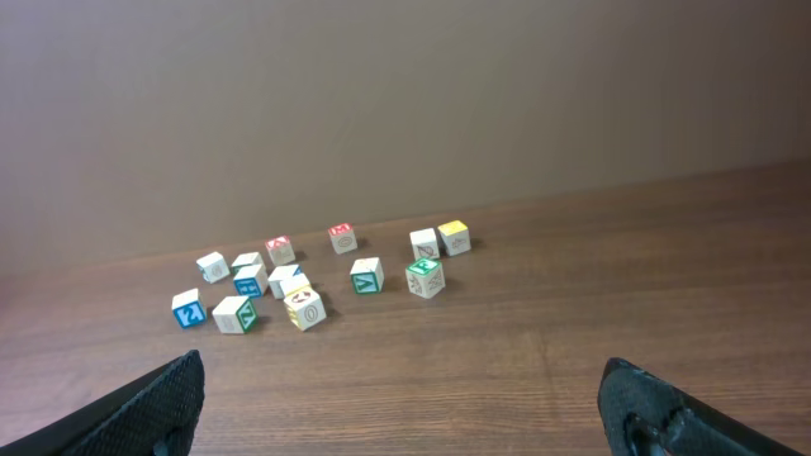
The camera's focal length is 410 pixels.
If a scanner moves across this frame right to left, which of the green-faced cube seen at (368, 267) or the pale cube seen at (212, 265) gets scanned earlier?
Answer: the green-faced cube
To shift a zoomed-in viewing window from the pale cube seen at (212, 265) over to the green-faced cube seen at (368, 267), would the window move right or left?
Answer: right
